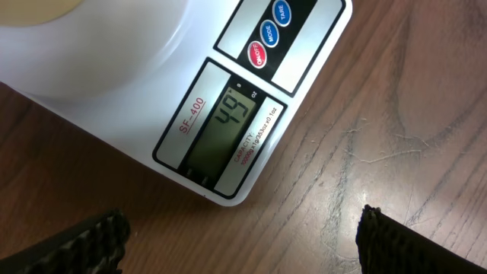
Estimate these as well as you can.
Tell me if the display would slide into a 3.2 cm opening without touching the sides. yes
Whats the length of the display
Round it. 5 cm
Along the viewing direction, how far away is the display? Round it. 15 cm
